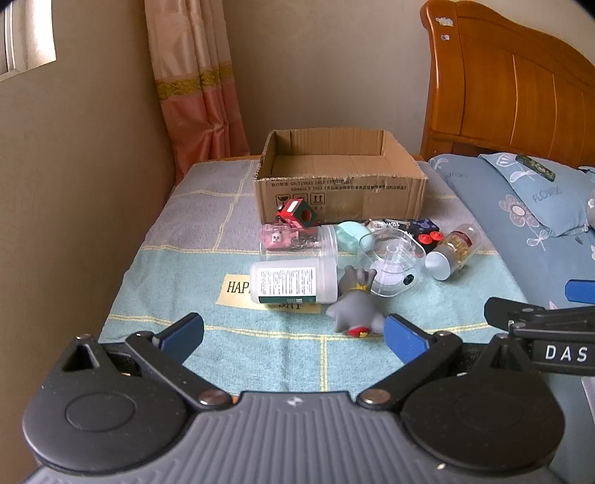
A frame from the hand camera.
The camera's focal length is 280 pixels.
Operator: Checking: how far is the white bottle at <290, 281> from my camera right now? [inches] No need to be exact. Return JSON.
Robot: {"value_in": 10}
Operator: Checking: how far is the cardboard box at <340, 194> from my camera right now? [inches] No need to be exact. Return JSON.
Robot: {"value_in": 15}
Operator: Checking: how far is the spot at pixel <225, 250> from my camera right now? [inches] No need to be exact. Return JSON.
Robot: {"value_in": 15}
